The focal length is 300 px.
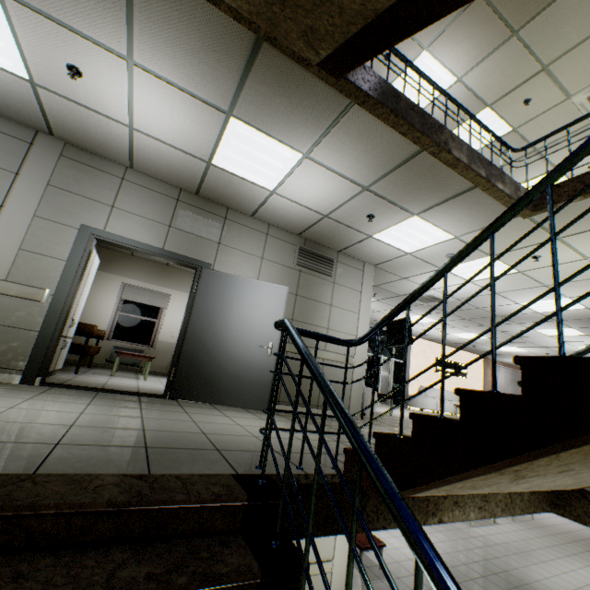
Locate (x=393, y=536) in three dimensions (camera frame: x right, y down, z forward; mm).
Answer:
(2949, 7240, 8859)

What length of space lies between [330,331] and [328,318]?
0.26m

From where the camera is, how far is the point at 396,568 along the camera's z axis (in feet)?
23.9

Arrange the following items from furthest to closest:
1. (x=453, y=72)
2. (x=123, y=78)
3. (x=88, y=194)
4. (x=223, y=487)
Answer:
(x=453, y=72)
(x=88, y=194)
(x=123, y=78)
(x=223, y=487)

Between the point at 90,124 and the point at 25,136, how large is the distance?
3.50 ft

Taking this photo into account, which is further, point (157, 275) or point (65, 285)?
point (157, 275)

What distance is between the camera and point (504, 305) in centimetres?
789

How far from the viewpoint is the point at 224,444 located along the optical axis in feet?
7.86

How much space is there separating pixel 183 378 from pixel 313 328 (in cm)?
250

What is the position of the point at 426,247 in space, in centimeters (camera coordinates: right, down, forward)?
(247, -89, 554)

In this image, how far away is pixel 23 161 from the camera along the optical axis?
156 inches

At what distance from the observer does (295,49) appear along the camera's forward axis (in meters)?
2.43

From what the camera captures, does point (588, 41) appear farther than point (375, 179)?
Yes

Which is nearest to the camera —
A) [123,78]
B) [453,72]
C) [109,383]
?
[123,78]

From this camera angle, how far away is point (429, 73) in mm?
5891

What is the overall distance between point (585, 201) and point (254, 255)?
186 inches

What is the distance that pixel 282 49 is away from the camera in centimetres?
246

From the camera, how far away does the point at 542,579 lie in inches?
309

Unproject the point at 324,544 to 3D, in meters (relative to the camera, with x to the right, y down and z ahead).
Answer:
(0.51, 4.34, 5.14)

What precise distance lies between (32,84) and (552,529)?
19165mm

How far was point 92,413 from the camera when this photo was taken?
8.91 feet

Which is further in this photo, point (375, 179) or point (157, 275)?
point (157, 275)

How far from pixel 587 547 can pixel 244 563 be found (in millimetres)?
15909
